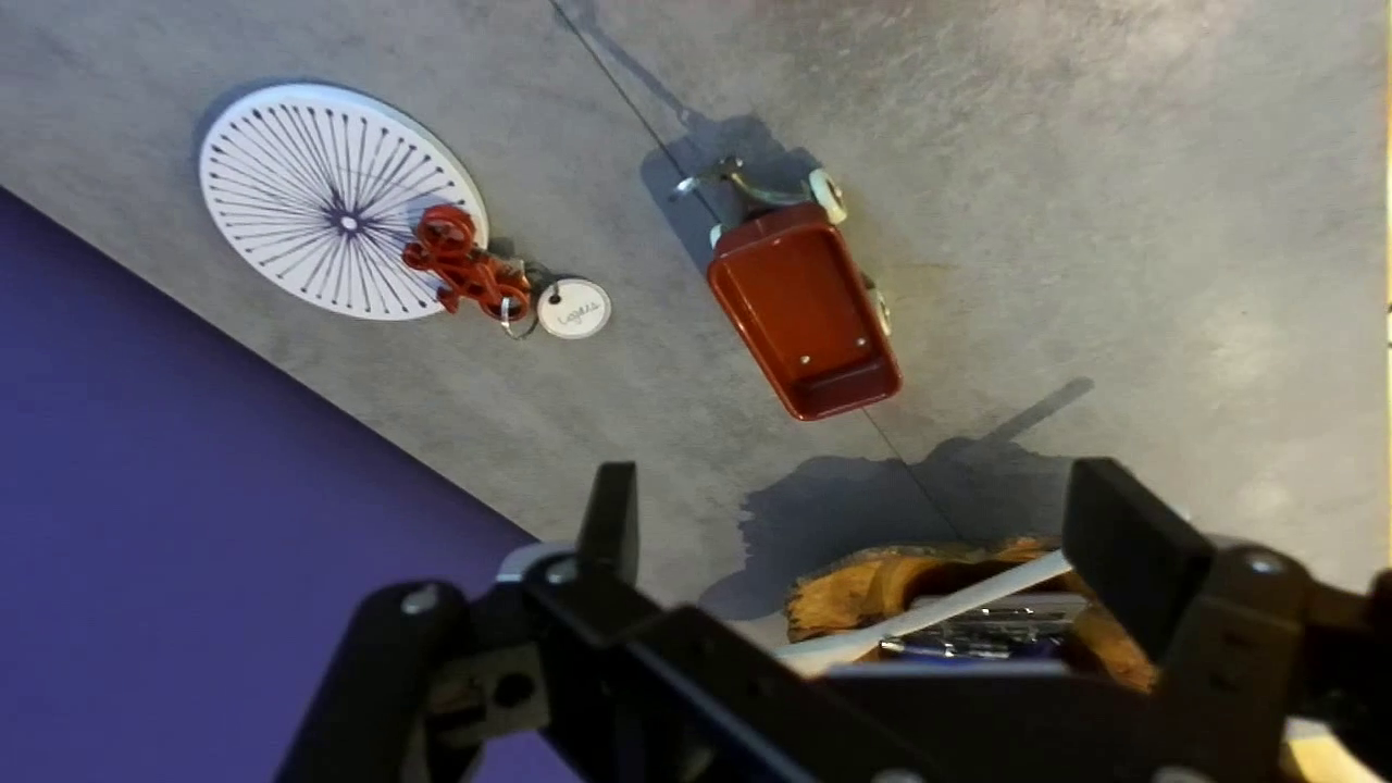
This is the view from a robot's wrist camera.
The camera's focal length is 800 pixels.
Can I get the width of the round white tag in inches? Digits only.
1.2
